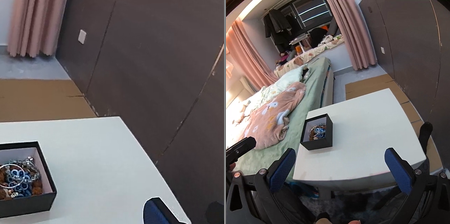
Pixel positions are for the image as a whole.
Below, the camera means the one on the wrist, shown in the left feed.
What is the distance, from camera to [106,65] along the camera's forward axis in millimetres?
1299

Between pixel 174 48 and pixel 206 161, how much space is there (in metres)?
0.47

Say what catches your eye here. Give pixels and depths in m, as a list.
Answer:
- white table (102,190): 0.413 m
- dark panelled wall (208,48): 0.748 m
- small black box (25,206): 0.288 m

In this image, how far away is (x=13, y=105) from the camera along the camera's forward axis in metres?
1.21

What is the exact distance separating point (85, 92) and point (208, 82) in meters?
0.93

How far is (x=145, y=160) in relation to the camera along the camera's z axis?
530mm

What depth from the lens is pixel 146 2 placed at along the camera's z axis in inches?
38.96

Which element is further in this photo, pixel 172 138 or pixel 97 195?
pixel 172 138

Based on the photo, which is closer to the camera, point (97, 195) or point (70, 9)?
point (97, 195)

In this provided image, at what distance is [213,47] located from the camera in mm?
732

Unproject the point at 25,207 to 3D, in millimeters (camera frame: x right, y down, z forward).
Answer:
(-129, 147, 291)

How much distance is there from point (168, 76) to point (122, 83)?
329 mm

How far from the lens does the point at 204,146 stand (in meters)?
0.78

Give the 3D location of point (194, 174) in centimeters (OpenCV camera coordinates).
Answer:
(34.1, 23.4, 80.7)

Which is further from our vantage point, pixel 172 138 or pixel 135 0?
pixel 135 0

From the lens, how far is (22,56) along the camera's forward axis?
1.79 meters

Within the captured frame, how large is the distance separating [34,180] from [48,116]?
930mm

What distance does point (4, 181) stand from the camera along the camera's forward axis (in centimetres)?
31.8
